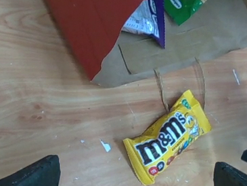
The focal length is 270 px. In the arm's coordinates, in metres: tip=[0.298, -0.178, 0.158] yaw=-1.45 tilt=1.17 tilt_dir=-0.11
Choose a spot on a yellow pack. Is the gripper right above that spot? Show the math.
Yellow pack: at (168, 144)
Spot straight below the gripper: (70, 177)
Error right in the picture ≈ 0.102 m
Error up in the picture ≈ 0.041 m
Picture right, in the arm's axes = (cos(yaw), sin(yaw)) = (cos(-1.45), sin(-1.45)) = (0.121, -0.993)
Picture up, in the arm's axes = (-sin(yaw), cos(yaw)) = (0.993, 0.121)
Move = error right * picture right + error up * picture up = 0.102 * (0.121, -0.993) + 0.041 * (0.993, 0.121) = (0.053, -0.096) m
New position = tip + move = (0.298, -0.178) + (0.053, -0.096) = (0.351, -0.274) m
Distance to move = sqrt(0.053^2 + (-0.096)^2) = 0.110 m
Lined up (within 0.02 m)? 0.110 >= 0.02, so no
